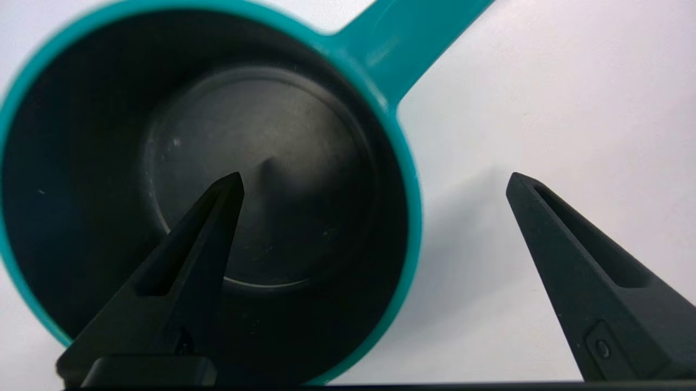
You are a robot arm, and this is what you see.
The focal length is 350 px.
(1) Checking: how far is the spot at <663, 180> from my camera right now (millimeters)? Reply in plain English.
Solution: The z-distance from the camera to the spot at <663, 180> is 171 millimeters.
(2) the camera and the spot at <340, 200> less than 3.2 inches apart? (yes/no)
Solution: no
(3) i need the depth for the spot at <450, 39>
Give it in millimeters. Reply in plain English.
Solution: The distance from the camera to the spot at <450, 39> is 158 millimeters.
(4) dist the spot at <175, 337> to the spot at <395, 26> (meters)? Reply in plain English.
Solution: The spot at <175, 337> and the spot at <395, 26> are 0.146 meters apart.
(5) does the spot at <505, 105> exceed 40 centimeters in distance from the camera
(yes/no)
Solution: no
